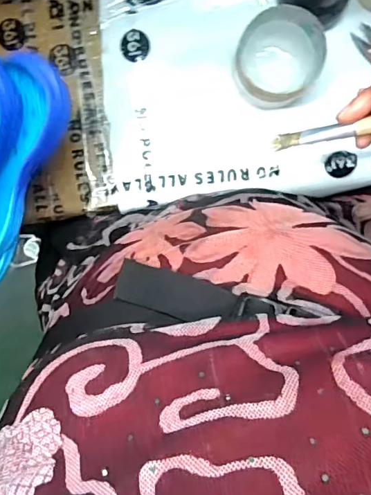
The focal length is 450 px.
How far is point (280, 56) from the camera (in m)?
0.421
